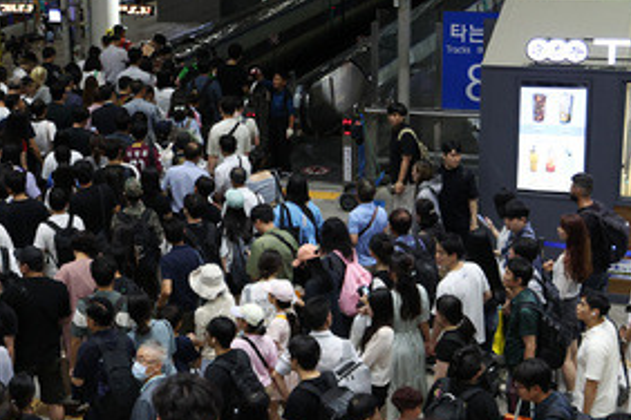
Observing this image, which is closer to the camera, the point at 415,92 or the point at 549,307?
the point at 549,307

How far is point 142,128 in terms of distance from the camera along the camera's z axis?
1082cm

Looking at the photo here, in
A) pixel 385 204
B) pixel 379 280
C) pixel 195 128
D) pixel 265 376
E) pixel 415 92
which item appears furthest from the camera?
pixel 415 92

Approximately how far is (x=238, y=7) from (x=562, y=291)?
17.5 metres

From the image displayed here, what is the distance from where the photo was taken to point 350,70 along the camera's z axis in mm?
19374

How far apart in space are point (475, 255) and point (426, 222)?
0.69 meters

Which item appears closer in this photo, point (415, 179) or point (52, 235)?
point (52, 235)

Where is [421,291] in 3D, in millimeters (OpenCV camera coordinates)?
(666, 515, 7907)

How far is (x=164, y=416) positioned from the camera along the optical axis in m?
3.88

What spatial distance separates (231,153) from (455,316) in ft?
15.9

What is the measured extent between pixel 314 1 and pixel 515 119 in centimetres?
1368

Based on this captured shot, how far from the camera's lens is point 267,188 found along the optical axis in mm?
9832

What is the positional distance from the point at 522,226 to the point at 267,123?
6.83 meters

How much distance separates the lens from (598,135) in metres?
11.8

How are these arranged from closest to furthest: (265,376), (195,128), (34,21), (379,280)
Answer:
(265,376) → (379,280) → (195,128) → (34,21)

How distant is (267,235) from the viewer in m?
8.53

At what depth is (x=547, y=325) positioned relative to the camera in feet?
24.4

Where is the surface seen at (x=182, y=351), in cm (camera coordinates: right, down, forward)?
(-70, 75, 653)

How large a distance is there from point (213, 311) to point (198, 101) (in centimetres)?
699

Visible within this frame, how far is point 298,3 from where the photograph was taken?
24.6 meters

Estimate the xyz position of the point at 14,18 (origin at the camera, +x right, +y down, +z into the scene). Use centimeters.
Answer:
(-595, -379, 2432)

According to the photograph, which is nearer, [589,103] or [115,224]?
[115,224]

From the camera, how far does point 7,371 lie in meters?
6.89
